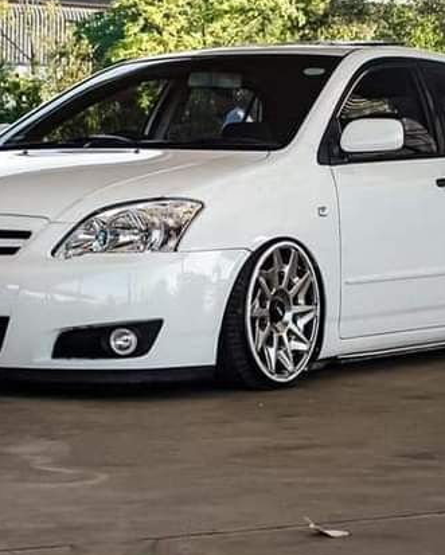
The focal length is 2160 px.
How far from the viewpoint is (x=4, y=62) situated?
20.4m

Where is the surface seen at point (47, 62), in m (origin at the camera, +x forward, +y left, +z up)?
(31.54, 2.55, 3.14)

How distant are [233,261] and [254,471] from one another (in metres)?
2.01

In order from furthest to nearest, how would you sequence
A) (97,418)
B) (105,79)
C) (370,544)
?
(105,79), (97,418), (370,544)

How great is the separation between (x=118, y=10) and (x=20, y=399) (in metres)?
26.7

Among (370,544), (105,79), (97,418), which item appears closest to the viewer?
(370,544)

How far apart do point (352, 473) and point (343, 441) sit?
759 mm

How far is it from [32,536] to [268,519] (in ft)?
2.32

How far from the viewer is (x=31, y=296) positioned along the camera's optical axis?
27.9ft

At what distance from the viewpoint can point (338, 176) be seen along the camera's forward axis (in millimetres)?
9400

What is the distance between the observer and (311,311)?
9178mm

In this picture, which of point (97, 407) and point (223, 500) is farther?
point (97, 407)

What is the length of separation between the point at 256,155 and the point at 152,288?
3.20 ft

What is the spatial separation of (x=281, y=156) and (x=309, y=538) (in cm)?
375

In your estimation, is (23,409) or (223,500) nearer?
(223,500)

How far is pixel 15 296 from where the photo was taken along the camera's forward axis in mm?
8517

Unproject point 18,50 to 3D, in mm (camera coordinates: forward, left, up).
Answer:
(34526, 3266, 3632)

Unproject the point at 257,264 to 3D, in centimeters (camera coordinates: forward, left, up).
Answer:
(885, -14, 6)

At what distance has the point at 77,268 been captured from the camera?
27.9 ft

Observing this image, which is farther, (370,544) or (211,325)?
(211,325)

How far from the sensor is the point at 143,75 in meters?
10.5

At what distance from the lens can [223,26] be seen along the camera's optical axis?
118 ft

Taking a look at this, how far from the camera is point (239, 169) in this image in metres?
9.02
